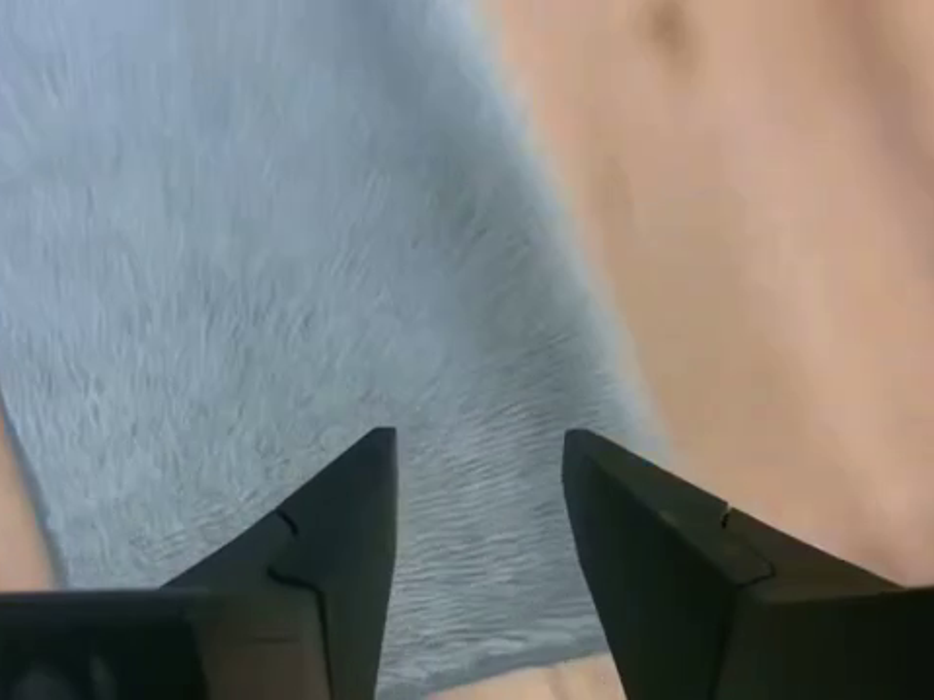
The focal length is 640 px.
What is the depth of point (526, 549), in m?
0.156
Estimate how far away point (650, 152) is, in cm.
15.3
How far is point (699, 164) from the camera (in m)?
0.152
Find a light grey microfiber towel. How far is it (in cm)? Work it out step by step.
Pixel: (265, 253)
Endpoints: (7, 407), (555, 206)
Span in pixels = sqrt((555 - 7)^2 + (407 - 206)^2) = 584 px
Physical span: about 15.3 cm
Depth = focal length * physical span / span in pixels = 640 * 15.3 / 584 = 16.8 cm
